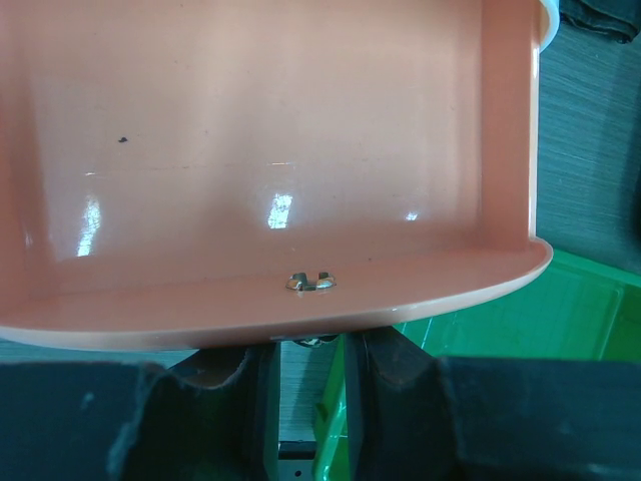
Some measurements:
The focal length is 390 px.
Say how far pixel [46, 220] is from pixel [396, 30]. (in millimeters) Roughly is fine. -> 163 mm
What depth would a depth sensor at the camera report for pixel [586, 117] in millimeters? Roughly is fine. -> 414 mm
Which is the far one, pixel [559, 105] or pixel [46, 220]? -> pixel [559, 105]
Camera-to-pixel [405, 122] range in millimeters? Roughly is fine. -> 183 mm
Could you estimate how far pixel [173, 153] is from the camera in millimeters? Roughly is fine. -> 161 mm
